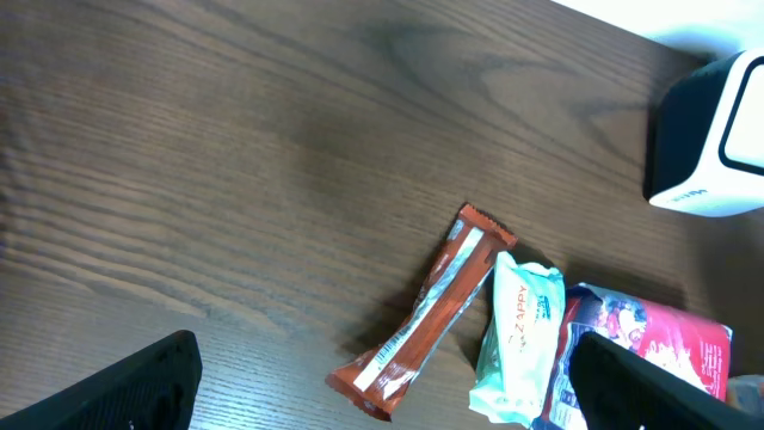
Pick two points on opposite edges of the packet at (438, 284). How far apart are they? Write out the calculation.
Physical size ≈ 17.2 cm
Endpoints: (354, 403), (487, 216)
Size in pixels = √((487 − 354)² + (403 − 216)²) = 229 px
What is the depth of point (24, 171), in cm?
26.6
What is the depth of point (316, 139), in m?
0.307
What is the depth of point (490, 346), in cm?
28.2
